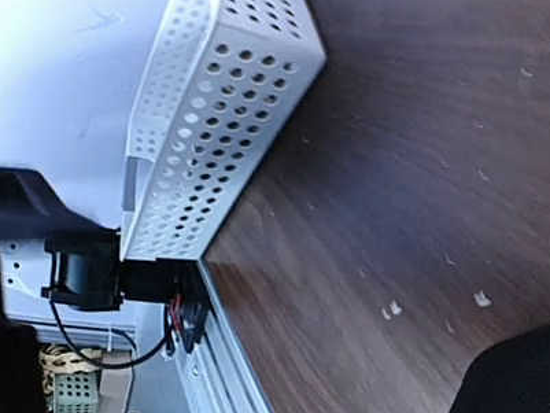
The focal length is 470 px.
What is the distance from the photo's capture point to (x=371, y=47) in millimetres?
251

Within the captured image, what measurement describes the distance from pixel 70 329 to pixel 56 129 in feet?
1.10

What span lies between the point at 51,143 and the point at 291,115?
0.45 metres

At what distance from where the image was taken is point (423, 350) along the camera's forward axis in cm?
18.2

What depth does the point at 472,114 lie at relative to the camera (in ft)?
0.58

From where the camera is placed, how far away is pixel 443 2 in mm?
198

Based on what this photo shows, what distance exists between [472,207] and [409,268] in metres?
0.04

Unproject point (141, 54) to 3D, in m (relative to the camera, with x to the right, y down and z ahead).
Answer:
(-0.187, -0.214, 0.613)

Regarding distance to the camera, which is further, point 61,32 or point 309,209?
point 61,32

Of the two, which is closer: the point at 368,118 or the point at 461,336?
the point at 461,336

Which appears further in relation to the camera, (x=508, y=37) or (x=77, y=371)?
(x=77, y=371)

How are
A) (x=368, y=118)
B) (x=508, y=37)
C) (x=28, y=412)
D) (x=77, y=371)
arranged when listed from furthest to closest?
(x=77, y=371), (x=368, y=118), (x=508, y=37), (x=28, y=412)

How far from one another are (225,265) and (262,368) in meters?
0.12

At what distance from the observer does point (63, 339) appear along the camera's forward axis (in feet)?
2.35

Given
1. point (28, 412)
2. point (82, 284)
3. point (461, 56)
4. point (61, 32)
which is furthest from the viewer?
point (61, 32)

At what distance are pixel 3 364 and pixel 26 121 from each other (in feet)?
1.88

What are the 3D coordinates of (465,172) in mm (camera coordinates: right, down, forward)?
(76, -14, 176)

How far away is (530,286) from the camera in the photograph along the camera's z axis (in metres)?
0.14

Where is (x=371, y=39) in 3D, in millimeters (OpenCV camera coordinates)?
(54, -96, 252)

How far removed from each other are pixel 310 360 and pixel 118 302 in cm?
28.1

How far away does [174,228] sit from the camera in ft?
1.37

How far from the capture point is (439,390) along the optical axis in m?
0.17

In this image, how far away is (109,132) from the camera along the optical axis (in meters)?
0.65
